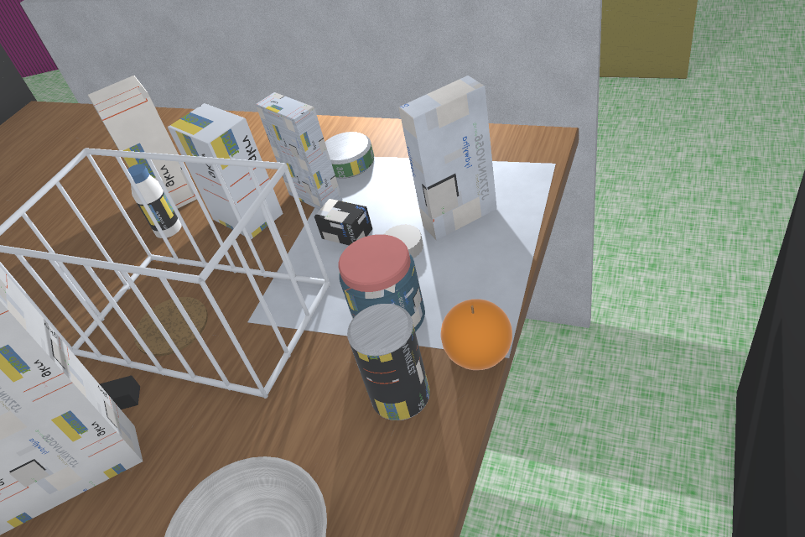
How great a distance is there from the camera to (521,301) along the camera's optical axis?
798 mm

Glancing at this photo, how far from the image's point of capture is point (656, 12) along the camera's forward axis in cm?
206.7

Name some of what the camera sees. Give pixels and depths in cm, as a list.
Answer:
- coaster (171,325): 86.9 cm
- bottle (154,201): 97.1 cm

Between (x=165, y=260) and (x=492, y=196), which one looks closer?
(x=492, y=196)

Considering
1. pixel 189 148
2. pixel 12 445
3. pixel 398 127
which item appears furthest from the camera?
pixel 398 127

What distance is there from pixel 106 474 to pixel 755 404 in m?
0.99

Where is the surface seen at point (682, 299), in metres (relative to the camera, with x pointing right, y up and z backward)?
(0.658, -0.074, -1.545)

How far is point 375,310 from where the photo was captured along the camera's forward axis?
26.11 inches

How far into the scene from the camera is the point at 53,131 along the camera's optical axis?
133.8 centimetres

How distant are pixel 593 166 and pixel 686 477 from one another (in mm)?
613

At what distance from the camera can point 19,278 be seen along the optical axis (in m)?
1.01

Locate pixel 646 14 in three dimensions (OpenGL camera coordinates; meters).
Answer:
(0.772, 0.801, -2.083)

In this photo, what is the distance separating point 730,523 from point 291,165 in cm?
98.5

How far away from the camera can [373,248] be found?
2.470 ft

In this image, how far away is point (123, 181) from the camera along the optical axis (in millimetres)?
1154

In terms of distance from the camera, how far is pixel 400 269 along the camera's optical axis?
0.72m

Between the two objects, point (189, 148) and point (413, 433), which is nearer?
point (413, 433)

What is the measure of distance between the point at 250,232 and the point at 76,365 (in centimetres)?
35.5
